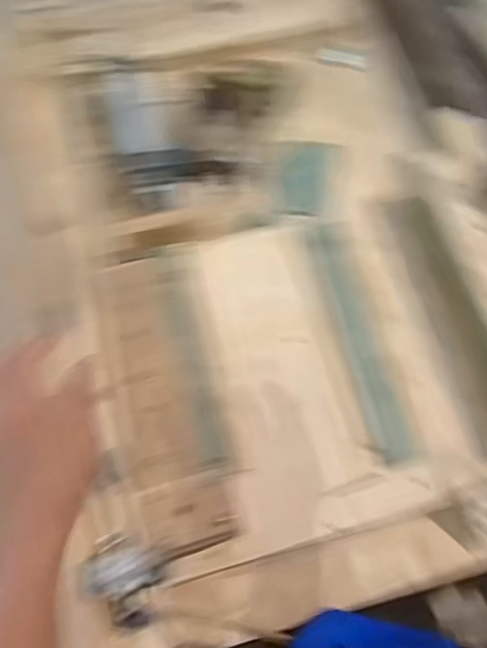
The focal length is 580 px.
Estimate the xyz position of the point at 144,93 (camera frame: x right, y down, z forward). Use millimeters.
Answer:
(-142, -338, 880)

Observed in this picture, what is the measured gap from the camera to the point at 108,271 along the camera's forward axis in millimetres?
753

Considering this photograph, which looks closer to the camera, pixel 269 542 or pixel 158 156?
pixel 269 542

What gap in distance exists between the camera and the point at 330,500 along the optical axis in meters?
0.670

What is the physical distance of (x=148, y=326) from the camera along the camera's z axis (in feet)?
2.413

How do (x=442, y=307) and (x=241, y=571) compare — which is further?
(x=442, y=307)

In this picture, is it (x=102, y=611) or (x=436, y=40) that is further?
(x=436, y=40)

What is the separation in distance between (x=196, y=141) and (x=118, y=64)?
15.2 centimetres

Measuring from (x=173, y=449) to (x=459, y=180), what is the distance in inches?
20.47

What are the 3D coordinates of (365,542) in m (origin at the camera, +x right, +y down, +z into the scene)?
(0.144, 0.259, 0.663)

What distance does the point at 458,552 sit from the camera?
2.138ft

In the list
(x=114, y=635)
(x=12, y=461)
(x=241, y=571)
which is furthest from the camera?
(x=241, y=571)

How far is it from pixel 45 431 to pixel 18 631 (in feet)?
0.458

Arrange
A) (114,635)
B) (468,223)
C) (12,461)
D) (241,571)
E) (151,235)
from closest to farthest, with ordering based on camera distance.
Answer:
(12,461)
(114,635)
(241,571)
(468,223)
(151,235)

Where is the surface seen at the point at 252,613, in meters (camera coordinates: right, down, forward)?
(0.011, 0.317, 0.625)

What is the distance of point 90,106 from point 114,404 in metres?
0.449

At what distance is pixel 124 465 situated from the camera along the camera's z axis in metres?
0.639

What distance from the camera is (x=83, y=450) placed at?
1.553 feet

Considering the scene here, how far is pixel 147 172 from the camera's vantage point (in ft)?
2.826

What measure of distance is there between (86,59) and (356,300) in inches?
21.15

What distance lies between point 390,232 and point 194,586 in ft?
1.701

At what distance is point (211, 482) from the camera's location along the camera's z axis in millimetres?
640

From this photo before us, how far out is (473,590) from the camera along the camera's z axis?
1318mm
